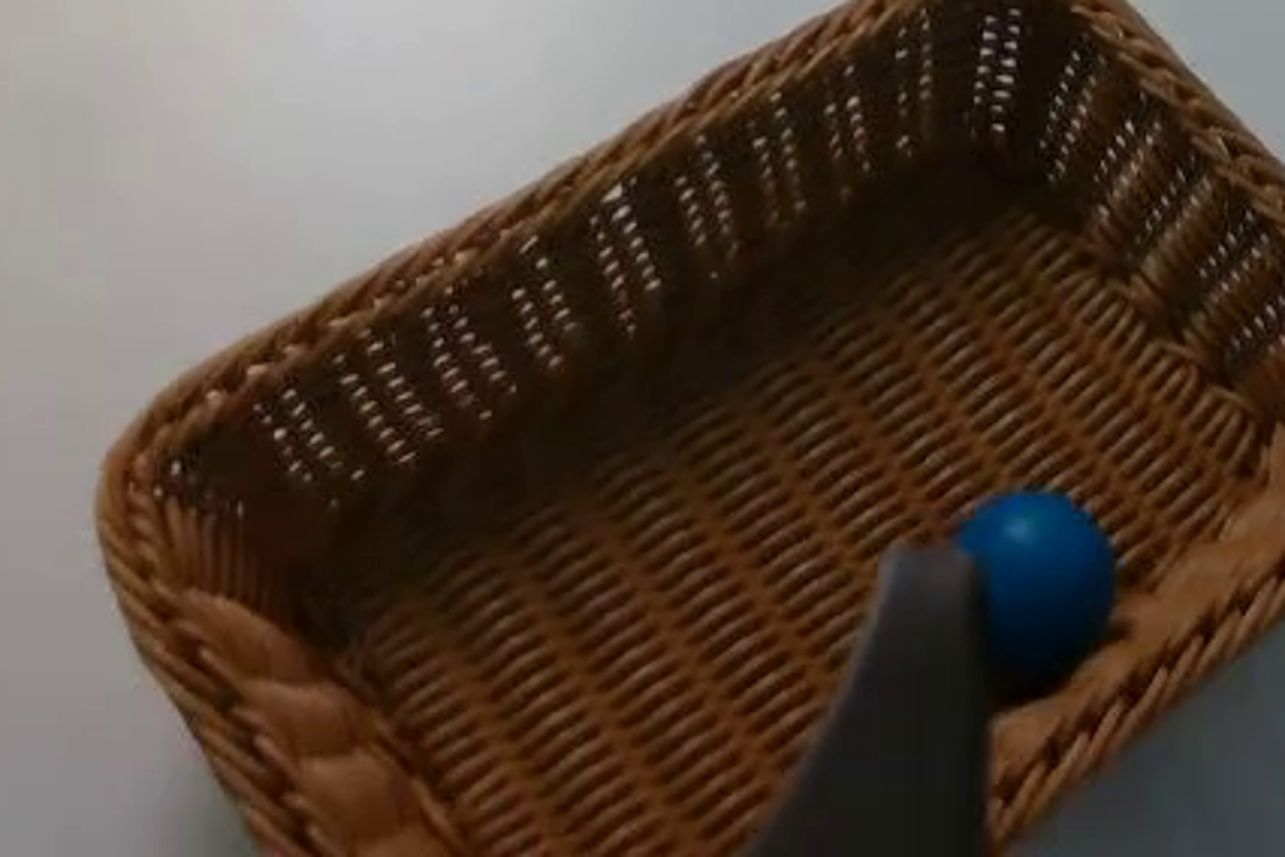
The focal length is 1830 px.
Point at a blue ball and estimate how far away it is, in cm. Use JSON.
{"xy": [1042, 553], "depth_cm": 44.7}
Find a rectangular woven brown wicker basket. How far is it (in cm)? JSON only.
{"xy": [493, 556], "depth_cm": 47.6}
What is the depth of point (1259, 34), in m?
0.601
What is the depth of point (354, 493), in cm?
47.6
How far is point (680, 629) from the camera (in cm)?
47.1
